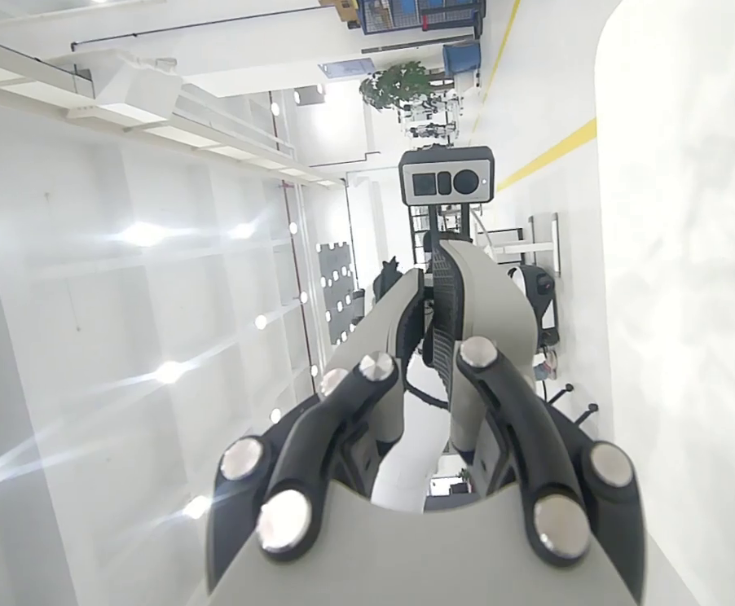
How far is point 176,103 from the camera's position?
5.68 metres

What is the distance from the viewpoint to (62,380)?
4827mm

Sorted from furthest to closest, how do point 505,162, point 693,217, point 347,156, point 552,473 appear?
point 347,156 > point 505,162 > point 693,217 > point 552,473

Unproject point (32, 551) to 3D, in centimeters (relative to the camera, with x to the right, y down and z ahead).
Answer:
(-329.9, 245.8, 458.6)

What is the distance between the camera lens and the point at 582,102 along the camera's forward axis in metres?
1.78

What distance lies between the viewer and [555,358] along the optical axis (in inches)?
113.73

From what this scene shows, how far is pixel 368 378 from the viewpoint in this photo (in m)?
0.09

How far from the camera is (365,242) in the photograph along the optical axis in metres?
7.60

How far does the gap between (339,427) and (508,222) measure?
14.765 feet

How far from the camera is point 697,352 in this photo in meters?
0.27

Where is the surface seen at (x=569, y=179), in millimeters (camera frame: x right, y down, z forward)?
(1321, -806, 2097)

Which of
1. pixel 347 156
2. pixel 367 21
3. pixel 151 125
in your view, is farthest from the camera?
pixel 347 156

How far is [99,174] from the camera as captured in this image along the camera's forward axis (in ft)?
17.92

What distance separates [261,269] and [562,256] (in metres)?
5.97

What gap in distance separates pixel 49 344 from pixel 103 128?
3.10 metres

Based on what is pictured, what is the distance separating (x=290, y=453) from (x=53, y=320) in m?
5.82

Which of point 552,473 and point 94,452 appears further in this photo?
point 94,452

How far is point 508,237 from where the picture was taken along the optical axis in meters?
3.56

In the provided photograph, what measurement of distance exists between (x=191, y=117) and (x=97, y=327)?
3.29 metres

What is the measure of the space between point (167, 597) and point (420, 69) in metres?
8.03

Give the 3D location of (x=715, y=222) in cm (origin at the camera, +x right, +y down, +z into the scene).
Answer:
(26.5, -6.1, 23.1)

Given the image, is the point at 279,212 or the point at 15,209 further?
the point at 279,212
